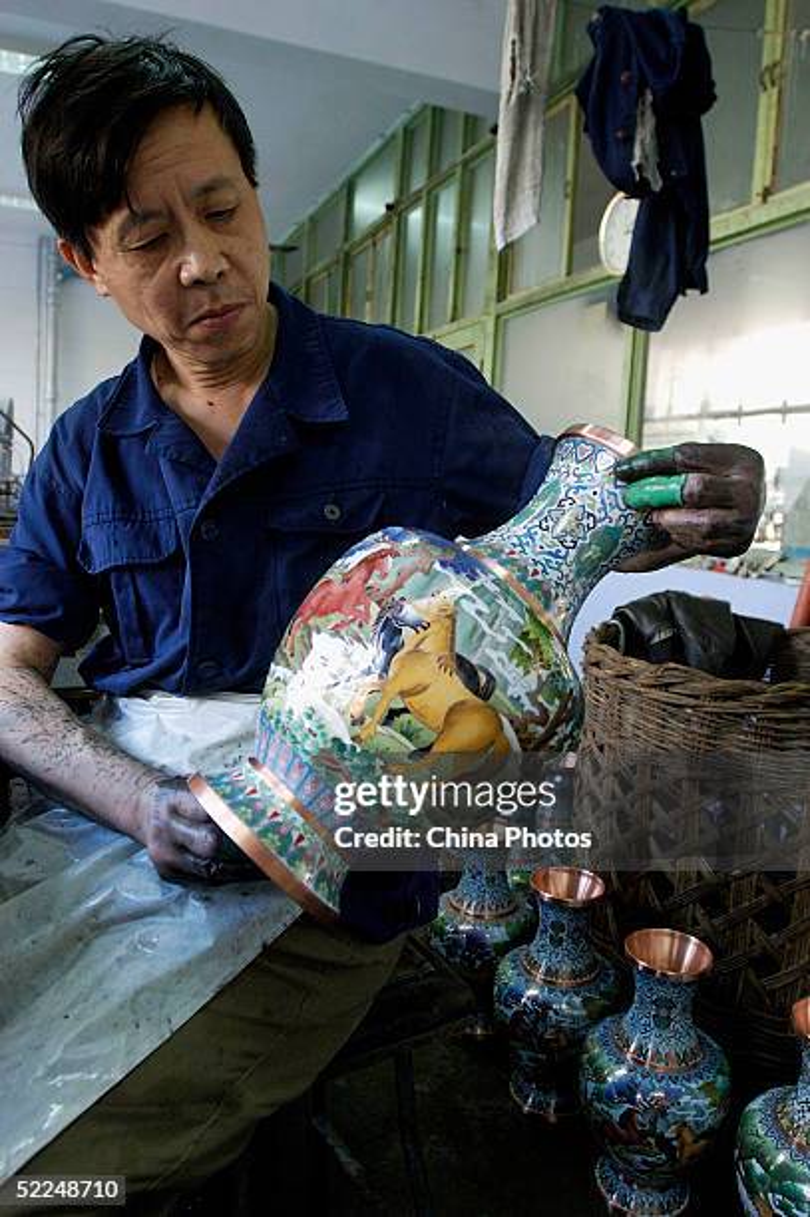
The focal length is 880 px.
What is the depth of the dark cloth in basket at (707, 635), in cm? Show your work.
Opposite edges: (610, 616), (778, 651)
Physical span ~ 26.5 cm
Span in pixels = sqrt((778 - 610)**2 + (651 - 616)**2) = 172 px
Depth = focal length * physical span / span in pixels = 880 * 26.5 / 172 = 135.6 cm
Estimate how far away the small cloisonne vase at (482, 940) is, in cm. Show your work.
Opposite edges: (531, 895), (470, 1030)
Physical span ~ 26.5 cm
Span in pixels = sqrt((531 - 470)**2 + (1030 - 895)**2) = 148 px
Depth = focal length * physical span / span in pixels = 880 * 26.5 / 148 = 157.6 cm
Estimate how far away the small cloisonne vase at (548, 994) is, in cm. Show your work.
Opposite edges: (598, 876), (513, 1098)
Physical span ~ 37.0 cm
Span in pixels = sqrt((598 - 513)**2 + (1098 - 876)**2) = 238 px
Depth = focal length * physical span / span in pixels = 880 * 37.0 / 238 = 136.8 cm
